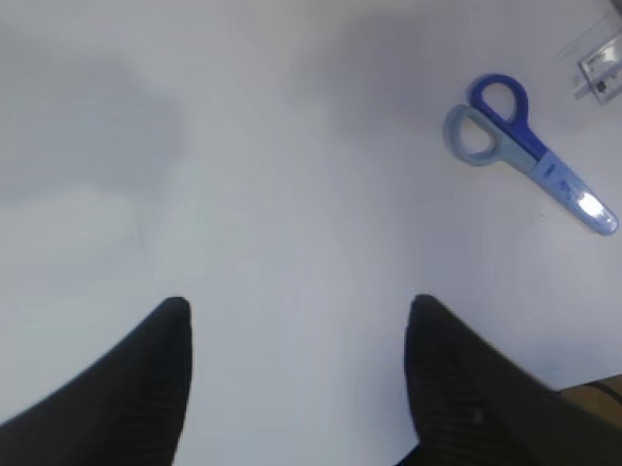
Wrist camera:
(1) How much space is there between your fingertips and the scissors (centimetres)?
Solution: 21.4 cm in a straight line.
